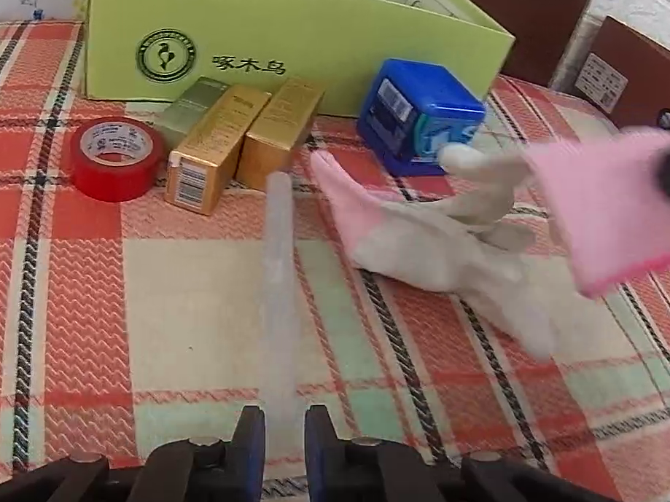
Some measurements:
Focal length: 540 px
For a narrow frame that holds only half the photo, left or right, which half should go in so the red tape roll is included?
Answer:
left
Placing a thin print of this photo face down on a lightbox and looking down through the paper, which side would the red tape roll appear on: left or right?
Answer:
right
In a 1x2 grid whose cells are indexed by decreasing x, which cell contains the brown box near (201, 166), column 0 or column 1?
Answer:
column 1
